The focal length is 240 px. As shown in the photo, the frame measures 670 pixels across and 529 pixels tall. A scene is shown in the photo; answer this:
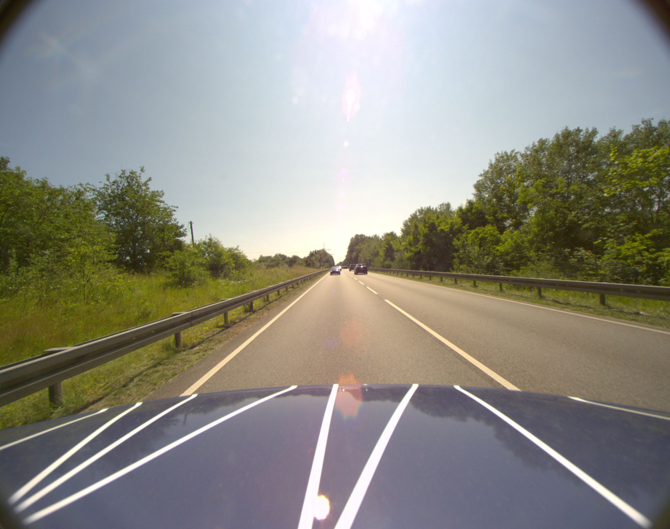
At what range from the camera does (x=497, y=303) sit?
8650 mm

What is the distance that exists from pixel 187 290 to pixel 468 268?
68.2 feet

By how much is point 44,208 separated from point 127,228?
9810 millimetres

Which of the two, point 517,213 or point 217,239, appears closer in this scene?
point 217,239

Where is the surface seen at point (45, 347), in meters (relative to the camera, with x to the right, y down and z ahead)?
(-5.65, 1.55, 4.57)

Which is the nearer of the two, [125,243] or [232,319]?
[232,319]

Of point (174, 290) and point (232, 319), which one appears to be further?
point (174, 290)

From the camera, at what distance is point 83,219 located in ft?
35.6

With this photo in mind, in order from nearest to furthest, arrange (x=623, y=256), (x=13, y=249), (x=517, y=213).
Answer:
(x=13, y=249)
(x=623, y=256)
(x=517, y=213)

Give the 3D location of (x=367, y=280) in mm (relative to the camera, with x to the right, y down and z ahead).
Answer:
(2952, 1279, 22360)

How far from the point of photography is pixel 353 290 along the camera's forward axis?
14.8m

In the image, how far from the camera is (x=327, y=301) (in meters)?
10.9

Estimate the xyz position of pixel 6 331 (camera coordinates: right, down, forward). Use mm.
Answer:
(-6829, 1325, 4865)

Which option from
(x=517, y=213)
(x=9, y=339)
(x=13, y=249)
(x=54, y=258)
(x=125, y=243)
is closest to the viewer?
(x=9, y=339)

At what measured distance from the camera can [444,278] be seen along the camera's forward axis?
54.0 ft

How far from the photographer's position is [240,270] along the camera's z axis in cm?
1781

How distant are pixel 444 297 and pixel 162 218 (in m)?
20.6

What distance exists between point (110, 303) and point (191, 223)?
67.8 ft

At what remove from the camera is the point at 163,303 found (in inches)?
317

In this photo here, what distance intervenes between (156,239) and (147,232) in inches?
31.2

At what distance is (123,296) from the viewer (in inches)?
292

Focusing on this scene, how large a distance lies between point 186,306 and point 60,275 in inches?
183

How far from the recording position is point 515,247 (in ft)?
52.0
